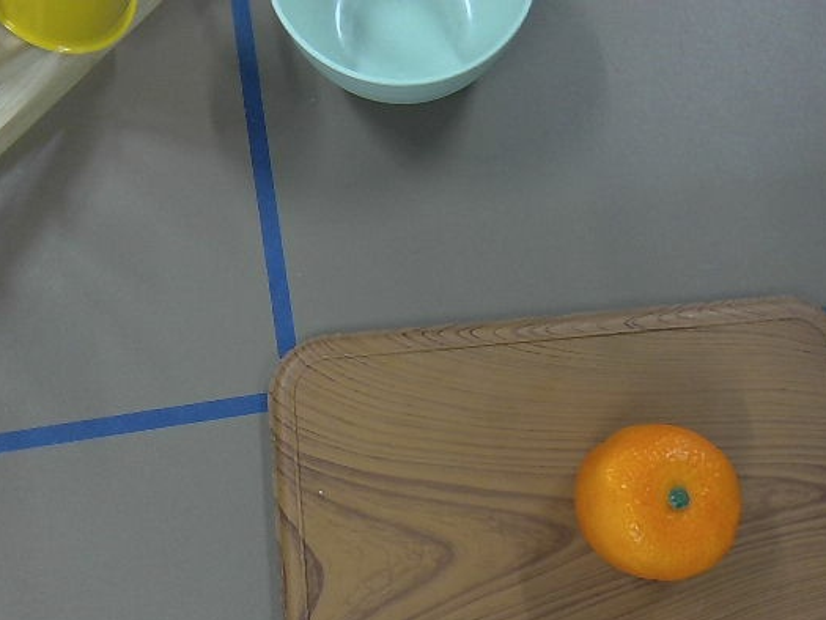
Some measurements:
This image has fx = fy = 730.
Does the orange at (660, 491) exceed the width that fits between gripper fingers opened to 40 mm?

yes

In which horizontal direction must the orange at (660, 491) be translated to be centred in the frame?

left

